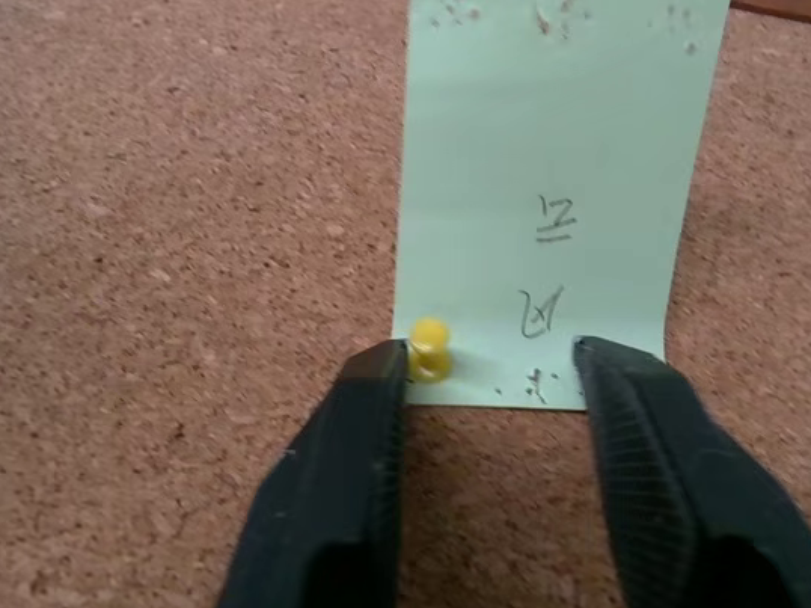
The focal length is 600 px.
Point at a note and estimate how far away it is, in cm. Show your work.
Pixel: (553, 169)
Endpoints: (401, 183), (687, 200)
Size in pixels = sqrt((687 - 401)**2 + (200 - 183)**2) = 287 px
Actual size ~ 4.8 cm
Depth = focal length * actual size / size in pixels = 600 * 4.8 / 287 = 10.0 cm
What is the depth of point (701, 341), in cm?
11.2
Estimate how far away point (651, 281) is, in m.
0.102
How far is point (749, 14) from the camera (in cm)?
17.9
